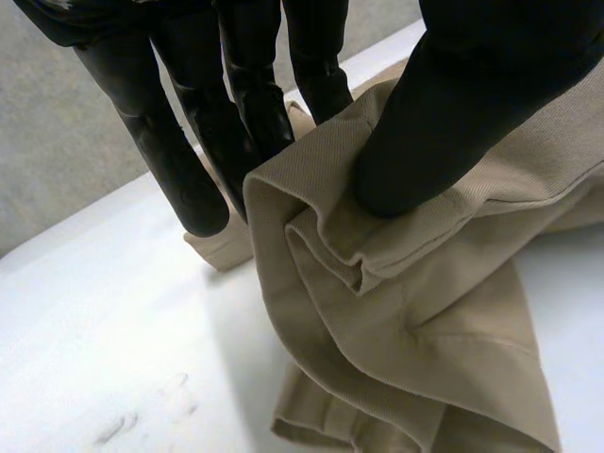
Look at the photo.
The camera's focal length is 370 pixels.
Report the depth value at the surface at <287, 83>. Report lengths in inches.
The estimated depth of the surface at <287, 83> from the camera is 29.5 inches.
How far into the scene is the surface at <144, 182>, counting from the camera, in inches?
The z-distance from the camera to the surface at <144, 182> is 25.4 inches.
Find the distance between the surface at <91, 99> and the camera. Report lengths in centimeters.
The surface at <91, 99> lies at roughly 62.9 centimeters from the camera.
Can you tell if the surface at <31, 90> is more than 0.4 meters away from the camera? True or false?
true
